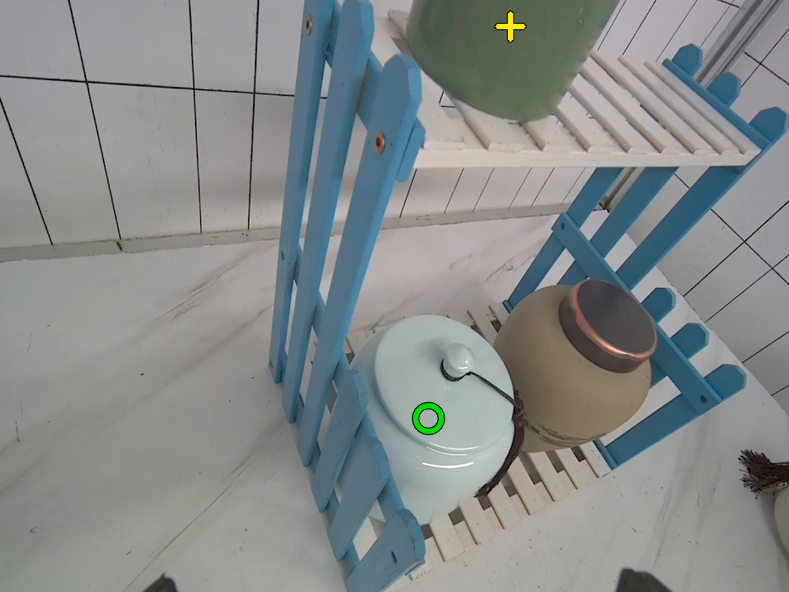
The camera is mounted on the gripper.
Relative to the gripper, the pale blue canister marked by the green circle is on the right.
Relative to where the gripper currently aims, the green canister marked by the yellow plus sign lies 4 centimeters right and 11 centimeters up.
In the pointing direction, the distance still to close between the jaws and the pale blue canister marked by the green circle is 15 centimeters.
